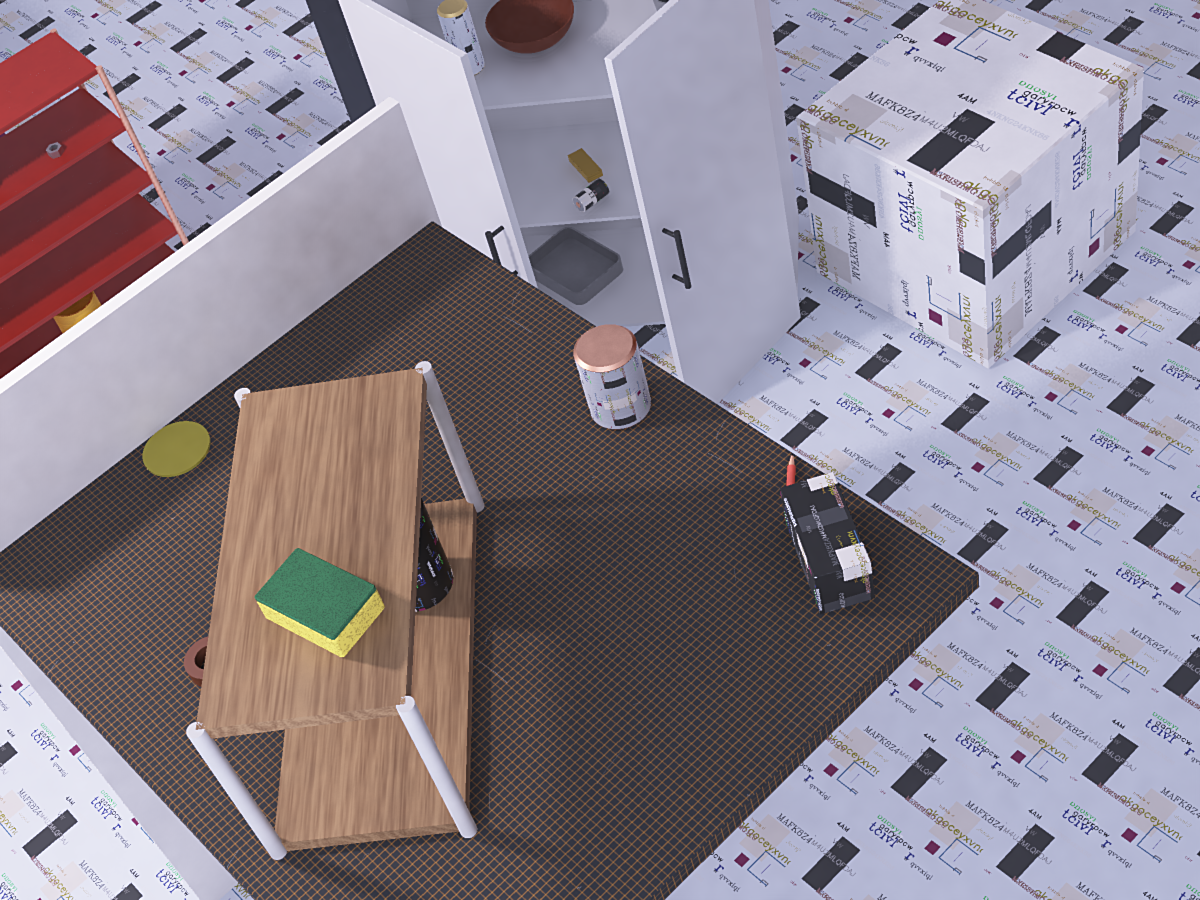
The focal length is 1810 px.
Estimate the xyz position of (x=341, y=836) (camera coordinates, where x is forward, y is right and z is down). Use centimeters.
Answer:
(183.7, -26.2, 39.2)

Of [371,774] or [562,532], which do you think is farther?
[562,532]

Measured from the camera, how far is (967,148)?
3040 millimetres

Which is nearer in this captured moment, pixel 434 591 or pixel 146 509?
pixel 434 591

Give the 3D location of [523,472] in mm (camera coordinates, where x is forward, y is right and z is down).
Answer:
(2124, -90, 26)

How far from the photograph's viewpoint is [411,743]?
1892mm

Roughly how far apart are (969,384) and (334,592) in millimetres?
1790

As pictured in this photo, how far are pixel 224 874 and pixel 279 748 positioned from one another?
0.975 m

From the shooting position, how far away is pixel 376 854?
1.836 metres

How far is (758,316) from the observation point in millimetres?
3283

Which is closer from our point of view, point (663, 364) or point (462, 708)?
point (462, 708)

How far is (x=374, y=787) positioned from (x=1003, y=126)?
1.747 m

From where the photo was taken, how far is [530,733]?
189.3 cm

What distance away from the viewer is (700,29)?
9.125 ft

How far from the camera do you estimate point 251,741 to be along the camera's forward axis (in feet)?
6.406

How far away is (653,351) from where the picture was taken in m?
3.421

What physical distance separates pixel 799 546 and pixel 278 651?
0.564 m
